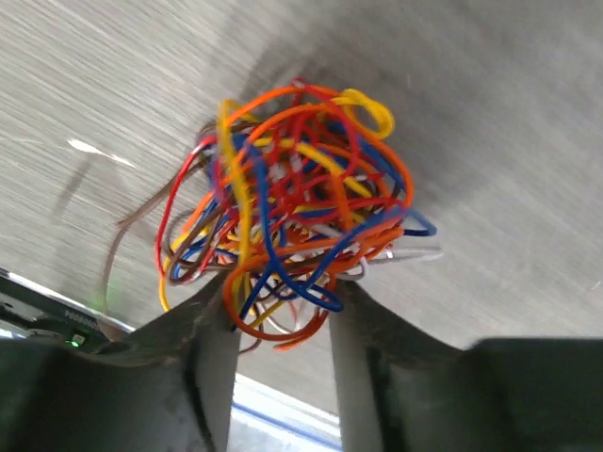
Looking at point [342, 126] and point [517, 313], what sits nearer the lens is point [342, 126].
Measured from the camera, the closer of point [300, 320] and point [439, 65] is point [439, 65].
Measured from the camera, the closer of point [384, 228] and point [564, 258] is point [384, 228].
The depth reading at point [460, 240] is 6.2 in.
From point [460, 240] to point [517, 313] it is 2.2 in.
